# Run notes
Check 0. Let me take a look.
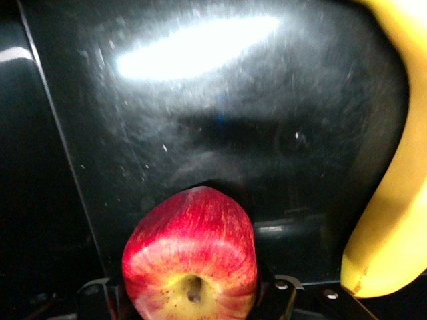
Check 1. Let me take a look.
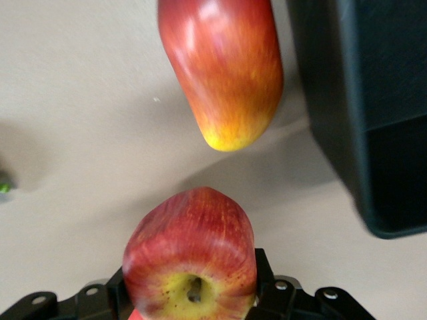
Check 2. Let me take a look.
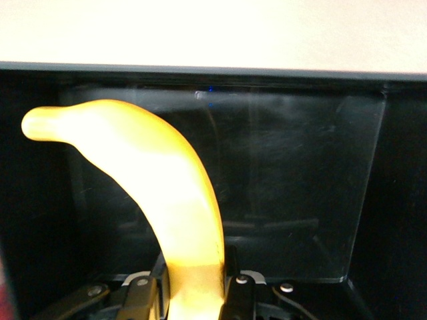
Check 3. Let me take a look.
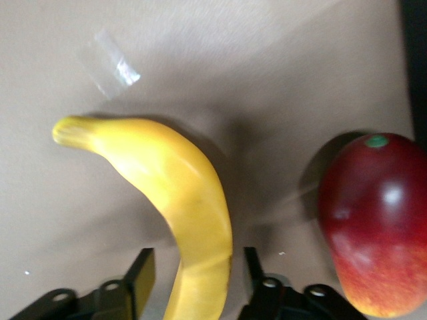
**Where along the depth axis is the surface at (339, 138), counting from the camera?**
About 158 millimeters

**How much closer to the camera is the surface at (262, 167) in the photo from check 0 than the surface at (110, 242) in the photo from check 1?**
84 millimeters

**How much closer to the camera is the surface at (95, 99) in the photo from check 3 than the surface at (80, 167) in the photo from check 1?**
69 millimeters

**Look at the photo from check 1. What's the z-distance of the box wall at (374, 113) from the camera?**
About 192 millimeters

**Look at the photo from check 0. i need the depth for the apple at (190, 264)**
About 113 millimeters

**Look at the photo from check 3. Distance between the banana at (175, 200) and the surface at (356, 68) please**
About 123 millimeters

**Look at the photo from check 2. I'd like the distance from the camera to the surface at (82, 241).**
About 279 millimeters

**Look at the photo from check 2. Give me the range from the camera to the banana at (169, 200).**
About 120 millimeters

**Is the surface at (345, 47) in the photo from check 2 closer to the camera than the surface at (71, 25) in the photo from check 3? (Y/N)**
N

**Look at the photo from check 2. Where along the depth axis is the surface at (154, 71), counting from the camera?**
About 142 millimeters

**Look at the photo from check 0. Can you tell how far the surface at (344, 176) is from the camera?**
About 163 millimeters

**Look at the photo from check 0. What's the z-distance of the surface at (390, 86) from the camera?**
About 146 millimeters

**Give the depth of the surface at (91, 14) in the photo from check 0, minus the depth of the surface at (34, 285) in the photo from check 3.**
-49 millimeters

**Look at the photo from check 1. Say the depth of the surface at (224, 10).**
About 116 millimeters

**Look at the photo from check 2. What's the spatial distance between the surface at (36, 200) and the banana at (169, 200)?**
About 158 millimeters

